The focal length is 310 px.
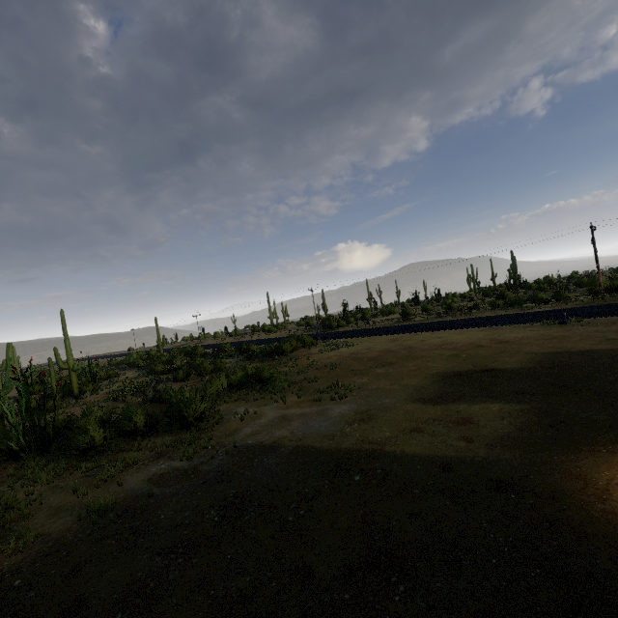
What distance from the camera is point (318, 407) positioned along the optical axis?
16812 mm

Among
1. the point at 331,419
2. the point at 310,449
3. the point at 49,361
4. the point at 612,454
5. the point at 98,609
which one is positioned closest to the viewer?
the point at 98,609

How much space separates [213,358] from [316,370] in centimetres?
2207

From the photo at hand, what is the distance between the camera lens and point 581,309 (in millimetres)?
29719

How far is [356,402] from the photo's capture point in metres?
16.2

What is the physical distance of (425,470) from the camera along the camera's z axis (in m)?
9.11

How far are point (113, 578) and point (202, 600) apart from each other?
106 inches

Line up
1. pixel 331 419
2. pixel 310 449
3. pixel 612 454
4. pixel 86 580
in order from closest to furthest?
pixel 86 580
pixel 612 454
pixel 310 449
pixel 331 419

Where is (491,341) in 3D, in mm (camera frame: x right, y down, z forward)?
(14148, 2501, 23891)

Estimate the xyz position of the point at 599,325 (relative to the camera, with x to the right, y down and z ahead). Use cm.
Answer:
(2097, 122, 2233)

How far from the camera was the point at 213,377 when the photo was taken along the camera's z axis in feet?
102

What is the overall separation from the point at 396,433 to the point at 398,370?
9.36 metres

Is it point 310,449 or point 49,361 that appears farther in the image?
point 49,361

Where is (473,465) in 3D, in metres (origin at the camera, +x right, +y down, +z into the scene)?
(4.72, 4.50, 8.86)

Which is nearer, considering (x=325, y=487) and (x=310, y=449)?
(x=325, y=487)

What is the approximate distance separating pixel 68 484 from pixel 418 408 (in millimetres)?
15206

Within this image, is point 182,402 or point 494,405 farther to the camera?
point 182,402

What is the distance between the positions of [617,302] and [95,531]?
141ft

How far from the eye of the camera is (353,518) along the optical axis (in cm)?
766

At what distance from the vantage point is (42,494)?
11.9m

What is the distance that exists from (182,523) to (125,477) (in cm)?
551

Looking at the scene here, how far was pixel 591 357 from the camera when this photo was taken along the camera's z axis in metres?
16.1

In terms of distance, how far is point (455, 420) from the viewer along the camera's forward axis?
11.9 m
